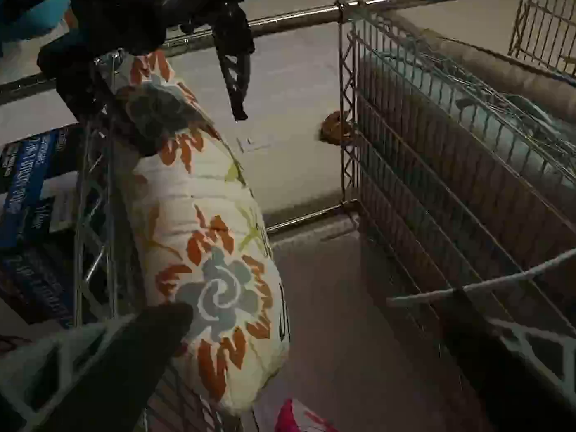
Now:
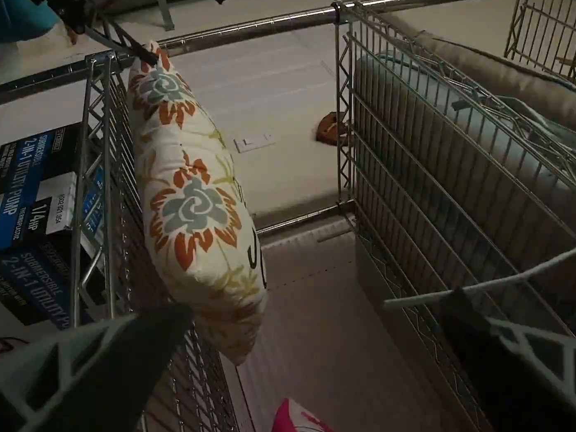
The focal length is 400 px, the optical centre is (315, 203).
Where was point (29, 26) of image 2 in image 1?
[32, 26]
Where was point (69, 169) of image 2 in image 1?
[72, 168]
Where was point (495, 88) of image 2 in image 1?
[499, 85]
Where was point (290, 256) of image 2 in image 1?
[295, 255]
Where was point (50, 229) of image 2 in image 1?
[54, 228]
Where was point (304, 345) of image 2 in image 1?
[308, 345]
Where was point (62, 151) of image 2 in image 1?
[65, 151]
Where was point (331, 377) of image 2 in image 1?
[335, 377]
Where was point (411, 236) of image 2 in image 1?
[415, 234]
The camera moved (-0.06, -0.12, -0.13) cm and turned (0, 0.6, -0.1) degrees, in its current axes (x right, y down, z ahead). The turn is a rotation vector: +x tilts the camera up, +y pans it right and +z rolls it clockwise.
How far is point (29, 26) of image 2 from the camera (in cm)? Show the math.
In image 1: (32, 26)
Lens distortion: too large to triangulate
Depth ≈ 35.6 cm
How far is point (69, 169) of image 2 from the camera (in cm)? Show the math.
In image 1: (72, 168)
Lens distortion: too large to triangulate
Depth ≈ 40.3 cm
